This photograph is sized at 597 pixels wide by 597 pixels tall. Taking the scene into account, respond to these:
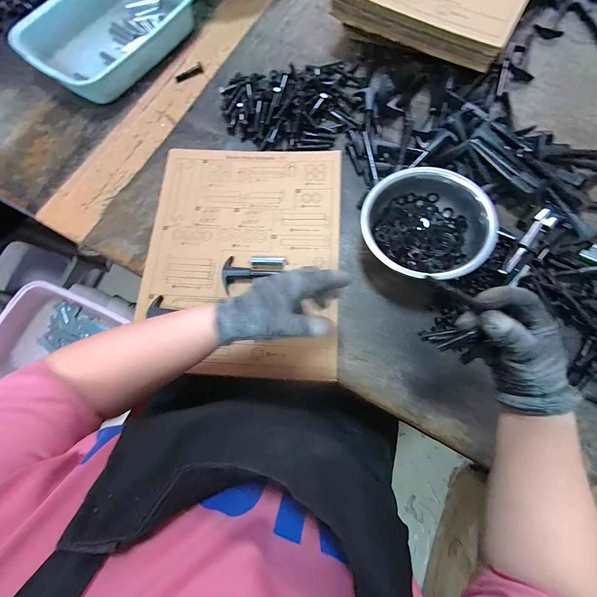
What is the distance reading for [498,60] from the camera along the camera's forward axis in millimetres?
542

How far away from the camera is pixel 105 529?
0.15 metres

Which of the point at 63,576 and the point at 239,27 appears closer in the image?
the point at 63,576

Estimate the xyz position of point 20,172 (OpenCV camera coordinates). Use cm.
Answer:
(-52.0, -23.5, 52.5)

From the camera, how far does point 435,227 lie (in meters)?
0.44

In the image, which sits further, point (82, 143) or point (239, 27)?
point (239, 27)

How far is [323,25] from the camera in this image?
0.60 m

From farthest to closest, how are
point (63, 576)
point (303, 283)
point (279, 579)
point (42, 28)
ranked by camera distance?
point (42, 28)
point (303, 283)
point (279, 579)
point (63, 576)

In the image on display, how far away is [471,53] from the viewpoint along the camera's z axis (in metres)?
0.48

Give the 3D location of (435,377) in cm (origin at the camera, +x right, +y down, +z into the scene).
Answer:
(19.1, 11.0, 39.2)

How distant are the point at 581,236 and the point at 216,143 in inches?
24.15

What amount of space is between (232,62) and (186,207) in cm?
34.9

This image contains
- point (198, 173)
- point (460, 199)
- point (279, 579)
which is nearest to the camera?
point (279, 579)

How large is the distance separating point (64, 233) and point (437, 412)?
0.66m

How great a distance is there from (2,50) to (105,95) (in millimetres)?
318

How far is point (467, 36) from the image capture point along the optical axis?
469 millimetres

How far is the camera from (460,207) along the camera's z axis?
0.43 metres

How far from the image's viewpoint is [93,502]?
15.9cm

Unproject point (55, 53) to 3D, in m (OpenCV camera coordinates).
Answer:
(-0.495, -0.500, 0.571)

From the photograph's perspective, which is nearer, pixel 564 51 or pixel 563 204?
pixel 563 204

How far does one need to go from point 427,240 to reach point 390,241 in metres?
0.06

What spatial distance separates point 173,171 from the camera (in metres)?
0.48

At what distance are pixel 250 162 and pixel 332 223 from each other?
18.3 centimetres
